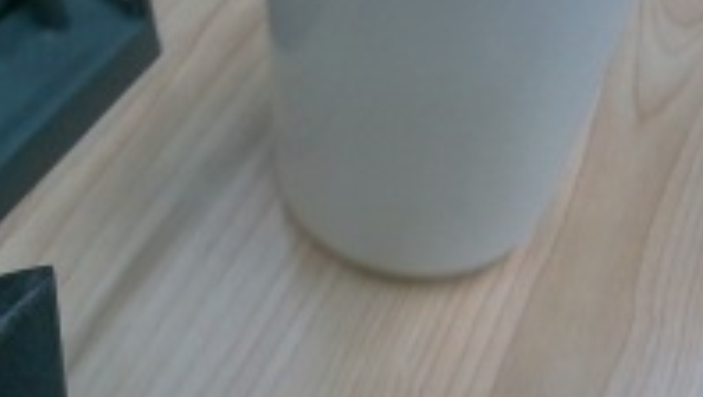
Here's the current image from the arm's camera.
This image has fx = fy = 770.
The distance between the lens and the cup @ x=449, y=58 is 13 centimeters.
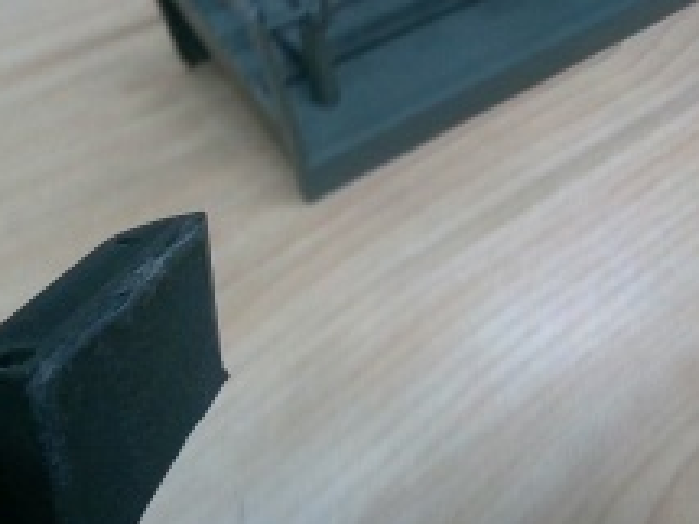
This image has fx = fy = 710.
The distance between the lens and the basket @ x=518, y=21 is 23 centimeters.
